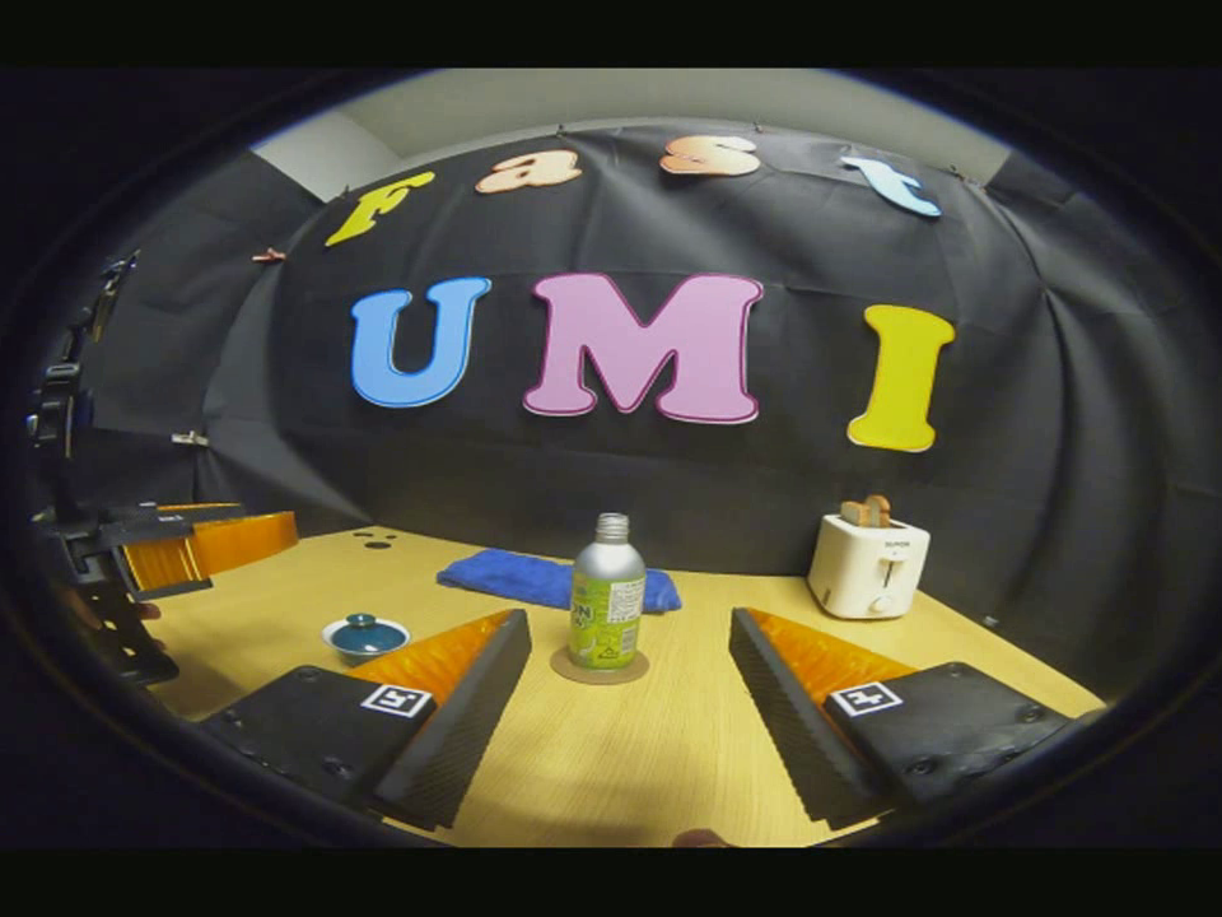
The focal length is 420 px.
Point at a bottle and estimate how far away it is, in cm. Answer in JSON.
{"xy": [607, 575], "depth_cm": 34.1}
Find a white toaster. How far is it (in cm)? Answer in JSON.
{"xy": [867, 558], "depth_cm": 47.9}
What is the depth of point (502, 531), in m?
0.78
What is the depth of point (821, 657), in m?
0.10
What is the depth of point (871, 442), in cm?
61.6
